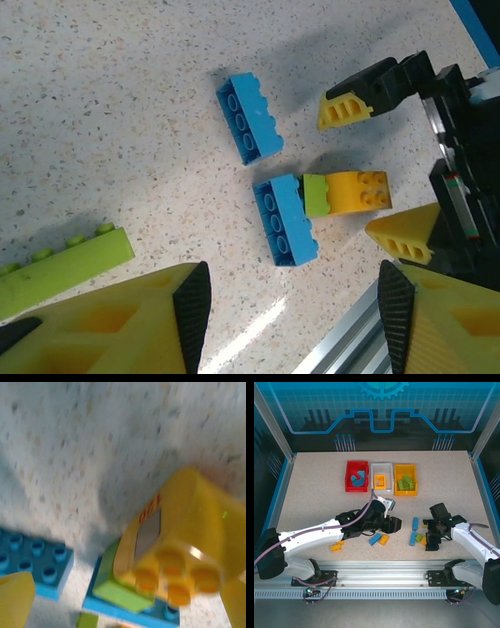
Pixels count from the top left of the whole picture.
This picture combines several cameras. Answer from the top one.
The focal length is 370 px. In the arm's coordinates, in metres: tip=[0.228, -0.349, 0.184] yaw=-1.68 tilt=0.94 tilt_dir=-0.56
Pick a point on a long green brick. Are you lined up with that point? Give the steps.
Long green brick: pixel (58, 265)
Going straight down, the gripper lands at: (157, 278)
Error right in the image ≈ -0.055 m
Error up in the image ≈ 0.005 m
Image right, in the arm's axes = (cos(yaw), sin(yaw)) = (cos(-1.68), sin(-1.68)) = (-0.109, -0.994)
Image up, in the arm's axes = (-sin(yaw), cos(yaw)) = (0.994, -0.109)
Move = error right * image right + error up * image up = -0.055 * (-0.109, -0.994) + 0.005 * (0.994, -0.109) = (0.011, 0.054) m
New position = tip + move = (0.228, -0.349) + (0.011, 0.054) = (0.239, -0.295) m
Length of the move = sqrt(0.011^2 + 0.054^2) = 0.055 m
Lined up (within 0.02 m)? 0.055 >= 0.02, so no
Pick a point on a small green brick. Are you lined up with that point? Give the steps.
Small green brick: pixel (315, 194)
Going straight down, the gripper lands at: (157, 278)
Error right in the image ≈ 0.101 m
Error up in the image ≈ 0.060 m
Image right, in the arm's axes = (cos(yaw), sin(yaw)) = (cos(-1.68), sin(-1.68)) = (-0.109, -0.994)
Image up, in the arm's axes = (-sin(yaw), cos(yaw)) = (0.994, -0.109)
Move = error right * image right + error up * image up = 0.101 * (-0.109, -0.994) + 0.060 * (0.994, -0.109) = (0.049, -0.107) m
New position = tip + move = (0.228, -0.349) + (0.049, -0.107) = (0.277, -0.456) m
Length of the move = sqrt(0.049^2 + (-0.107)^2) = 0.118 m
Lined up (within 0.02 m)? 0.118 >= 0.02, so no
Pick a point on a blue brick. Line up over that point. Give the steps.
Blue brick: pixel (285, 220)
Going straight down, the gripper lands at: (157, 278)
Error right in the image ≈ 0.076 m
Error up in the image ≈ 0.040 m
Image right, in the arm's axes = (cos(yaw), sin(yaw)) = (cos(-1.68), sin(-1.68)) = (-0.109, -0.994)
Image up, in the arm's axes = (-sin(yaw), cos(yaw)) = (0.994, -0.109)
Move = error right * image right + error up * image up = 0.076 * (-0.109, -0.994) + 0.040 * (0.994, -0.109) = (0.031, -0.080) m
New position = tip + move = (0.228, -0.349) + (0.031, -0.080) = (0.259, -0.429) m
Length of the move = sqrt(0.031^2 + (-0.080)^2) = 0.086 m
Already lined up (within 0.02 m)? 0.086 >= 0.02, so no
